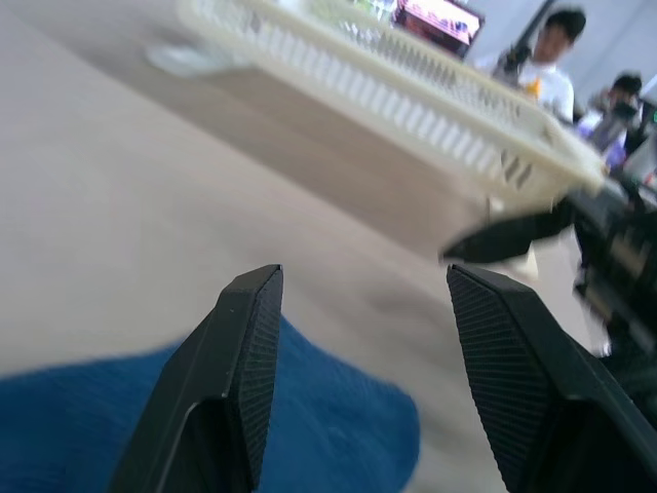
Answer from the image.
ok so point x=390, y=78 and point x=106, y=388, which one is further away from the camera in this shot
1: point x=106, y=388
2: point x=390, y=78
2
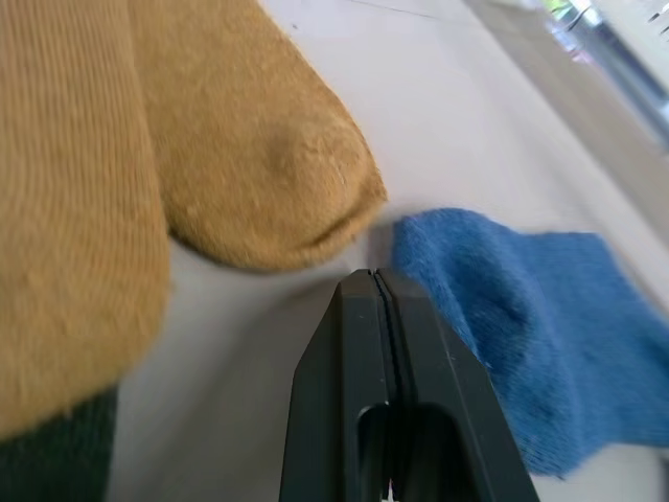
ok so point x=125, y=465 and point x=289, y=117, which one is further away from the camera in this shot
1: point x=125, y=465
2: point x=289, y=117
2
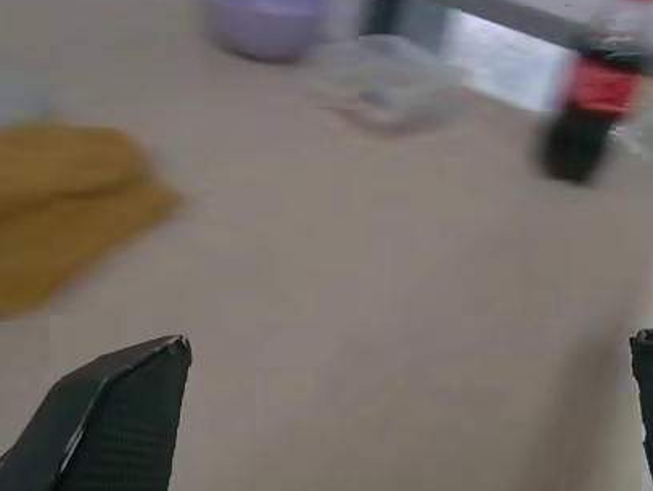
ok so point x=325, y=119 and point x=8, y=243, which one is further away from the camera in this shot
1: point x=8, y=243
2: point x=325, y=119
2
